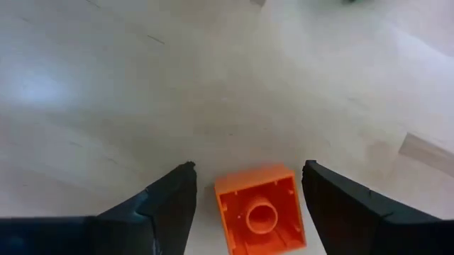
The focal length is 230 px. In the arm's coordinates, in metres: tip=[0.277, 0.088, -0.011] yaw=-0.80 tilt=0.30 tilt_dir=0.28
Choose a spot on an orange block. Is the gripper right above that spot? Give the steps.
Orange block: pixel (259, 208)
Where the gripper would land: (250, 169)
Error right in the picture: about -0.001 m
Error up in the picture: about -0.012 m
Picture right, in the arm's axes = (cos(yaw), sin(yaw)) = (cos(-0.80), sin(-0.80)) = (0.697, -0.717)
Picture up, in the arm's axes = (-sin(yaw), cos(yaw)) = (0.717, 0.697)
Move = error right * picture right + error up * picture up = -0.001 * (0.697, -0.717) + (-0.012) * (0.717, 0.697) = (-0.009, -0.008) m
Goal = tip + move = (0.277, 0.088) + (-0.009, -0.008) = (0.268, 0.080) m
Distance to move = sqrt((-0.009)^2 + (-0.008)^2) = 0.012 m
Lined up (within 0.02 m)? 0.012 < 0.02, so yes
